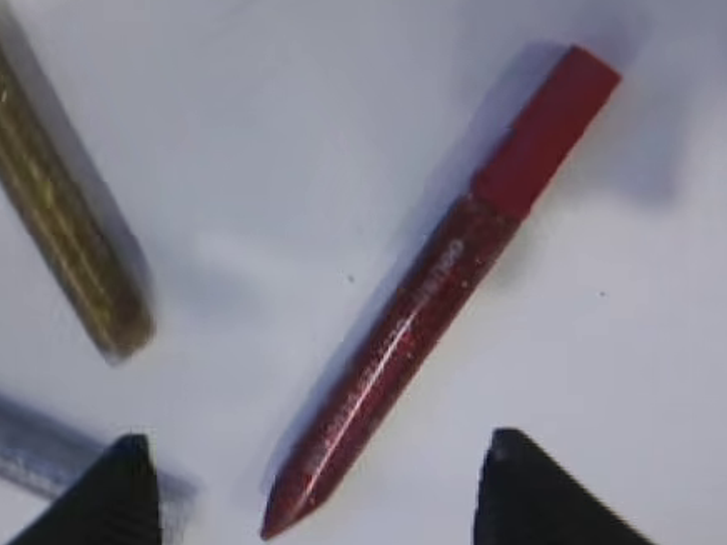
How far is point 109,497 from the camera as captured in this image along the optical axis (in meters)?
0.094

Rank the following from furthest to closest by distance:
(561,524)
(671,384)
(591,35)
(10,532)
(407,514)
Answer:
(10,532)
(407,514)
(671,384)
(591,35)
(561,524)

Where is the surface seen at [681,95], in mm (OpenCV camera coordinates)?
(61, -34, 161)

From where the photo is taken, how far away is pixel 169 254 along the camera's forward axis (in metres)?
0.192

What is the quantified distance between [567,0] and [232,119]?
0.072 m

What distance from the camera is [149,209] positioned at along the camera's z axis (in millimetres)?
189

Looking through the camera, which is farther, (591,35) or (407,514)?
(407,514)

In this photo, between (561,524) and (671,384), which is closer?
(561,524)

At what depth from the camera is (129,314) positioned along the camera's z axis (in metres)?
0.192

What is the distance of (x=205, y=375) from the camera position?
0.662 feet

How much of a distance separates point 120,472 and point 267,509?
0.104m

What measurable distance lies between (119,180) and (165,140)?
0.016 meters

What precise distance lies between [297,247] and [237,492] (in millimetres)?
71

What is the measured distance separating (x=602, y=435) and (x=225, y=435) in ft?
0.299

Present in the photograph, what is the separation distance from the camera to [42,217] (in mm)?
182

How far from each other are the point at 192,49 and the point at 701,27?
0.100m

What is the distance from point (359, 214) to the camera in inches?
7.11

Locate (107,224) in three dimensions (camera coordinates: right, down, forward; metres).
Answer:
(-0.061, -0.011, 0.191)

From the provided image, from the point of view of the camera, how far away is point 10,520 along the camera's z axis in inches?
9.02

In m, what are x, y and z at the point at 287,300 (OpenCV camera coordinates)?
(-0.018, 0.007, 0.191)

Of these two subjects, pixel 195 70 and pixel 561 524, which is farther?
pixel 195 70

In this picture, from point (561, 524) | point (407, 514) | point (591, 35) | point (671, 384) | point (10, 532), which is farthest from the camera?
point (10, 532)

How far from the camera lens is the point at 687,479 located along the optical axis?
0.189 m
